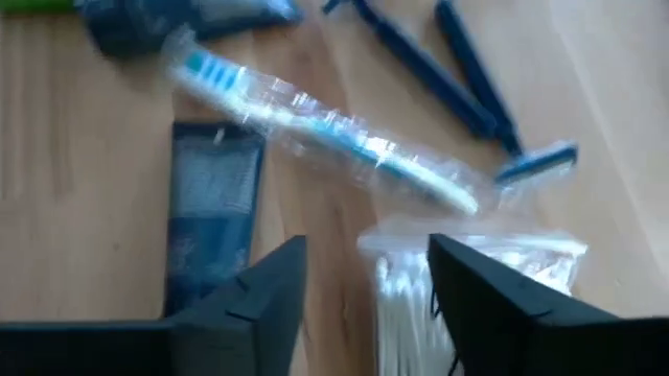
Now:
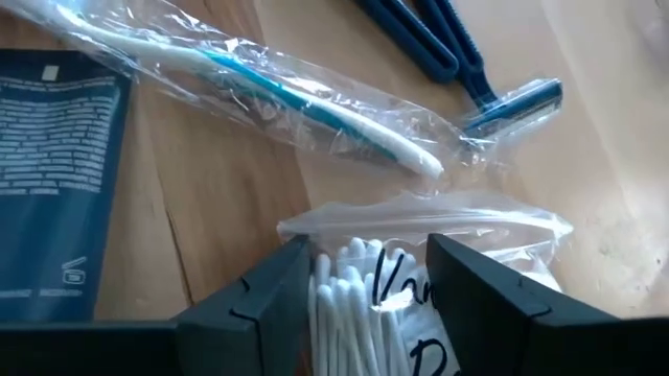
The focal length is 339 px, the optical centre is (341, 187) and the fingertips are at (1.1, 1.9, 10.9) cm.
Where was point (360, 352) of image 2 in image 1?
[407, 340]
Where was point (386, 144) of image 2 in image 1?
[433, 189]
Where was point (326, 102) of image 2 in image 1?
[392, 159]
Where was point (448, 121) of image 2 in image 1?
[484, 173]
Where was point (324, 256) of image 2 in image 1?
[384, 263]
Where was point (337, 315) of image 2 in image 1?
[391, 308]
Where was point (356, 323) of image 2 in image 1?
[405, 316]
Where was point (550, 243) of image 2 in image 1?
[568, 260]
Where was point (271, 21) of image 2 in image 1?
[355, 95]
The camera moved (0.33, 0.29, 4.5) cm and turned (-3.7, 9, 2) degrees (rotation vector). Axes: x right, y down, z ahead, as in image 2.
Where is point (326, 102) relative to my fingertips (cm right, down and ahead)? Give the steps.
Same point in image 1: (392, 159)
Lens distortion: small
Corrected for the turn = (392, 159) rotated by (3.7, -9, -2) degrees = (337, 136)
Shift in y = 136 − 102 = 34 px
Pixels from centre = 136 − 187 = -51 px
Depth = (focal length × move down − pixels from centre × move ahead) / shift = (339 × 0.29 − (-51) × 4.5) / 34 = (98.31 − (-229.5)) / 34 = 327.81 / 34 = 9.6 cm
Right of the camera = (x − centre x) × depth / focal length = (326 − 341) × 9.6 / 339 = -0.4 cm
Down from the camera = (y − centre y) × depth / focal length = (102 − 187) × 9.6 / 339 = -2.4 cm
From the fingertips = (right, down, depth) − fingertips = (-0.4, -2.4, 9.6) − (1.1, 1.9, 10.9) = (-1.5, -4.3, -1.3) cm
Would closing now pinch that exact spot? no
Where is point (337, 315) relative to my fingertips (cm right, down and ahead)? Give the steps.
Same point in image 1: (391, 308)
Lens distortion: small
Corrected for the turn = (391, 308) rotated by (3.7, -9, -2) degrees = (341, 282)
Shift in y = 282 − 315 = -33 px
Pixels from centre = 282 − 187 = 95 px
Depth = (focal length × move down − pixels from centre × move ahead) / shift = (339 × 0.29 − 95 × 4.5) / (-33) = (98.31 − 427.5) / (-33) = -329.19 / (-33) = 10.0 cm
Right of the camera = (x − centre x) × depth / focal length = (337 − 341) × 10.0 / 339 = -0.1 cm
Down from the camera = (y − centre y) × depth / focal length = (315 − 187) × 10.0 / 339 = 3.8 cm
From the fingertips = (right, down, depth) − fingertips = (-0.1, 3.8, 10.0) − (1.1, 1.9, 10.9) = (-1.2, 1.9, -0.9) cm
Would closing now pinch that exact spot? maybe
